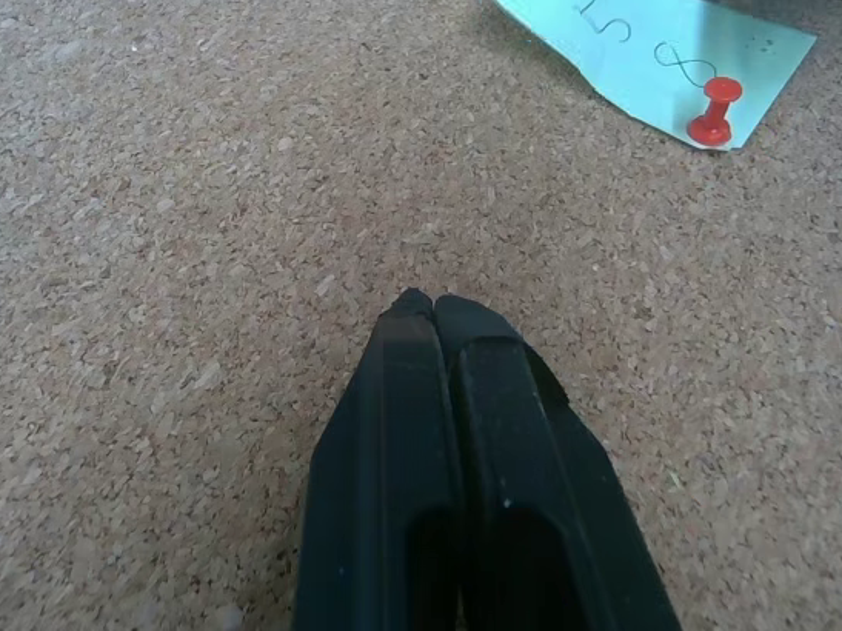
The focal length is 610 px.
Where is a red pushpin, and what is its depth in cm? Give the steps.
Position in the image: (715, 108)
Edge pixels: (706, 144), (723, 77)
Span in pixels = √((723 - 706)² + (144 - 77)²) = 69 px
Physical span ≈ 1.4 cm
Depth = focal length × physical span / span in pixels = 610 × 1.4 / 69 = 12.4 cm
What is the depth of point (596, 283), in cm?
11.0
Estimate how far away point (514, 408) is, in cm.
6.6
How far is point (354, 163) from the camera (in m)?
0.12
